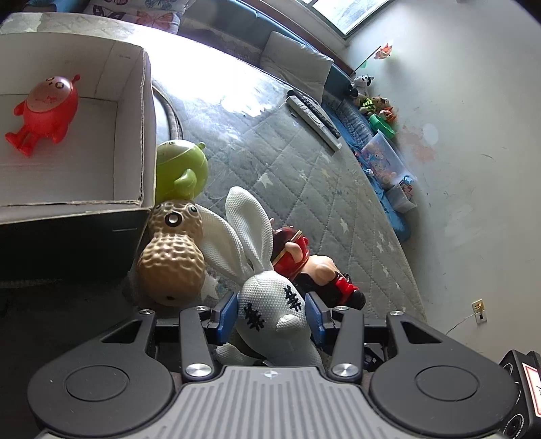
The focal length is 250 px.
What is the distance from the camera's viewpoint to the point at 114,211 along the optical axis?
0.278 ft

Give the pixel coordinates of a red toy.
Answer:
[44,114]

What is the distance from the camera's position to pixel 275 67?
60.32 inches

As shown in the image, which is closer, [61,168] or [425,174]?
[61,168]

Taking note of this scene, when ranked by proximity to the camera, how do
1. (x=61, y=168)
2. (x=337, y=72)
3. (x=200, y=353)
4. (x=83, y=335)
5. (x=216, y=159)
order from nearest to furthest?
1. (x=200, y=353)
2. (x=83, y=335)
3. (x=61, y=168)
4. (x=216, y=159)
5. (x=337, y=72)

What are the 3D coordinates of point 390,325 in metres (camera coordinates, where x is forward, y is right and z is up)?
(0.084, 0.045, -0.033)

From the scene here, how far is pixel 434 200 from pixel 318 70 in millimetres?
1371

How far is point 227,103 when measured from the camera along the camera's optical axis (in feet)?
1.06

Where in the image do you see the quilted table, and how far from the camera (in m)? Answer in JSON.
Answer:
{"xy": [304, 176], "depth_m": 0.354}

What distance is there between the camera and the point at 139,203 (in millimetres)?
95

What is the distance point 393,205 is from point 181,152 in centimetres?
182.2

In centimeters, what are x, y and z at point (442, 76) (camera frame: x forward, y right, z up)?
(148.9, 149.4, 141.7)

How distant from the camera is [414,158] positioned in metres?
1.79

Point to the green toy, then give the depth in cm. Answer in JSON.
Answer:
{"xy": [180, 168], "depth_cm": 15.2}

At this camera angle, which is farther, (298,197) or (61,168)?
(298,197)

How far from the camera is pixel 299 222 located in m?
0.29

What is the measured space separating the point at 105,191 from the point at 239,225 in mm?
103

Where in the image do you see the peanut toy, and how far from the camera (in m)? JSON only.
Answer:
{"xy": [170, 256], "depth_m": 0.124}

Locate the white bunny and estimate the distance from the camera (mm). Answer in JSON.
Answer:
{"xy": [270, 304], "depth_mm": 139}

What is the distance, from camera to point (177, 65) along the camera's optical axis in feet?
0.97

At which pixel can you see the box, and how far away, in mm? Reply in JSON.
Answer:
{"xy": [130, 111], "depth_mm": 142}

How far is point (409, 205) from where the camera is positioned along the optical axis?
1698mm

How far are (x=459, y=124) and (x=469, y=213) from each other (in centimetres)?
73.1
